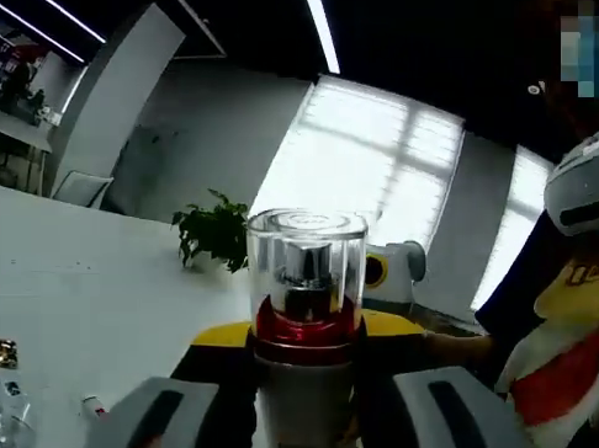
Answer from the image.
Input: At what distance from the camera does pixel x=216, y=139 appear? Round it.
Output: Its depth is about 286 cm.
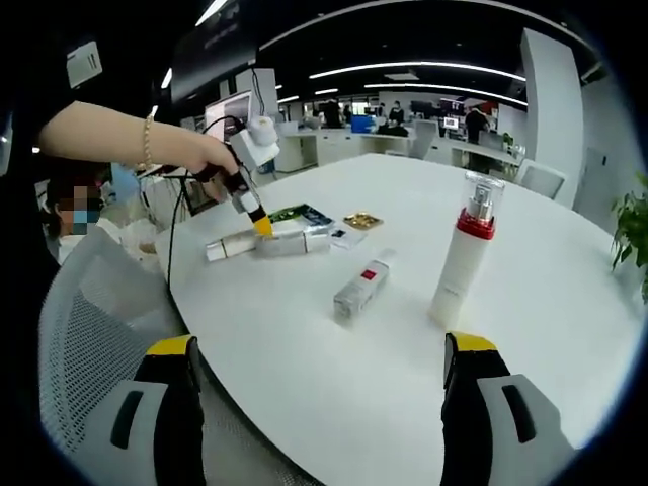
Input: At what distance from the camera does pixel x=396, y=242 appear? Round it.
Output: Its depth is about 36 cm.
